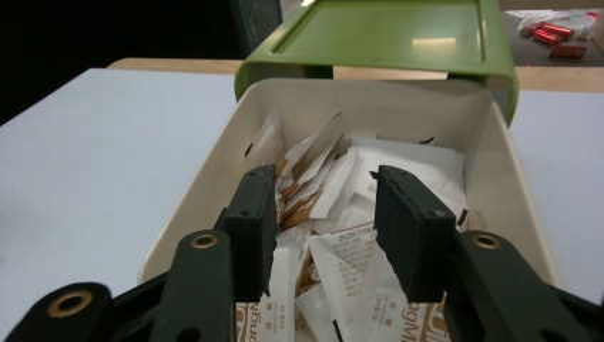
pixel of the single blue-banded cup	no single blue-banded cup in this image
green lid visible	true
